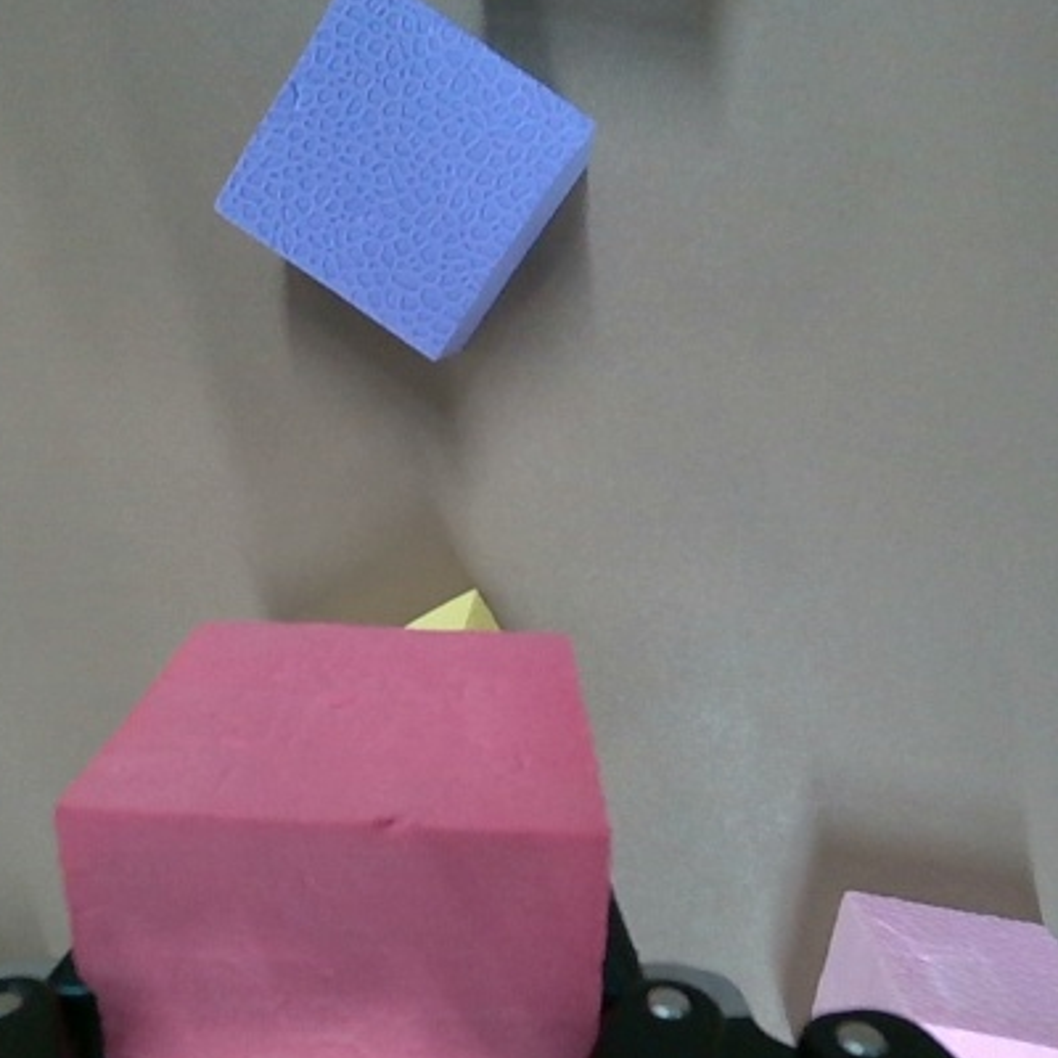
If this photo were printed as a transparency, would the pink cube at x=334, y=847 appear on the right or left when viewed face-up?
left

Which of the pink cube at x=334, y=847 or the purple block at x=406, y=167 could a straight wire from the camera reach using the shorter length?
the pink cube

Suppose a fan blew on the pink cube at x=334, y=847 from the side that faces away from the centre of the picture. Which way would it get pushed, right or left?
right

Suppose a haze effect is added that grows stronger toward the bottom of the picture; which of the pink cube at x=334, y=847 or the purple block at x=406, y=167 looks hazier?
the pink cube

